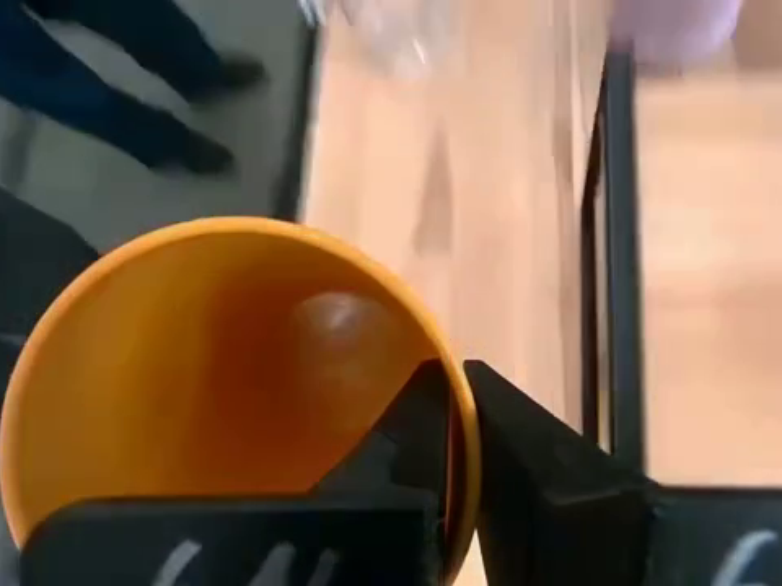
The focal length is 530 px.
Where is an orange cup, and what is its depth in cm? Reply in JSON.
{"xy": [228, 347], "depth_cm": 13.4}
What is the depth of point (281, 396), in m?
0.14
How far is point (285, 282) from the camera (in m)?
0.13
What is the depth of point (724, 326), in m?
0.22
